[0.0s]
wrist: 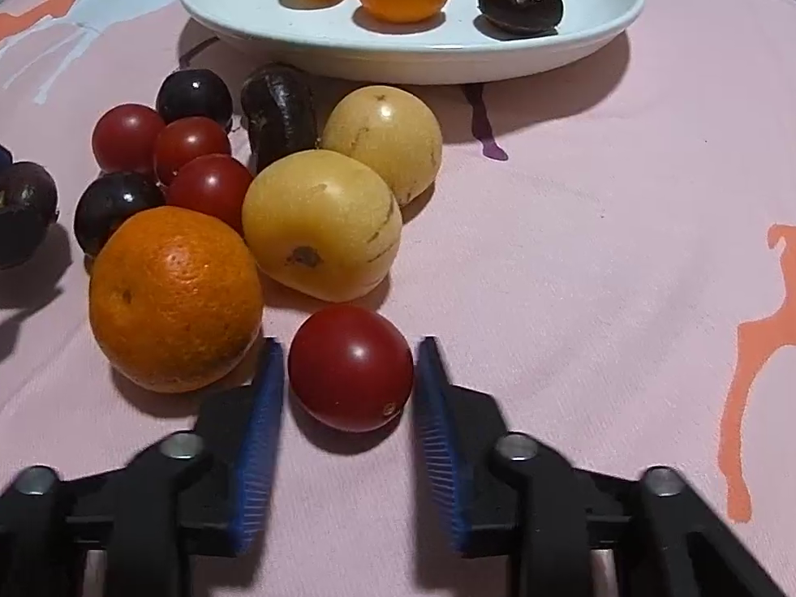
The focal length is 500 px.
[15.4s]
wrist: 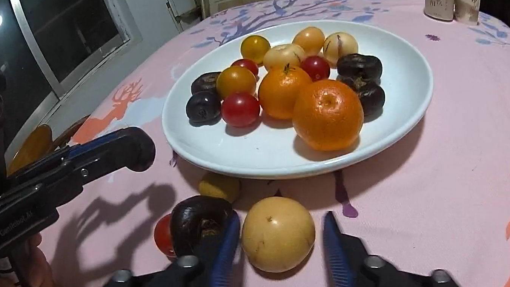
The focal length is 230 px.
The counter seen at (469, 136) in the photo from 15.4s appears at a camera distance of 149 millimeters.
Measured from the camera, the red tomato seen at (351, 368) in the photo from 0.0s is 104 millimeters away.
